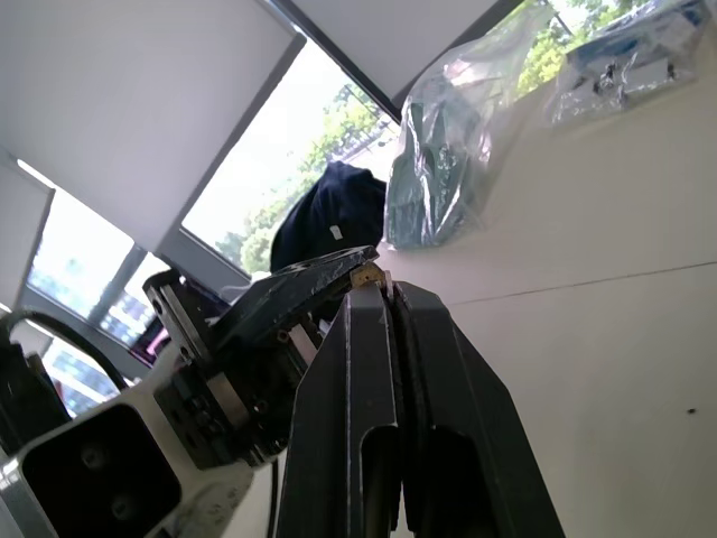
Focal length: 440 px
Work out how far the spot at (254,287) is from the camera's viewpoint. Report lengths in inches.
5.7in, roughly.
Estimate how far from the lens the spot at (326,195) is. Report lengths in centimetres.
I'd estimate 98.7cm.
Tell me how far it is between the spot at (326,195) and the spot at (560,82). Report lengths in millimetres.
My estimate is 594mm.
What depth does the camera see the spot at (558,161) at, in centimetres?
About 43.4cm.
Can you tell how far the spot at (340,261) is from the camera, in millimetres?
117mm or so.
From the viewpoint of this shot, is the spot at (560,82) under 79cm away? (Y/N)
Y
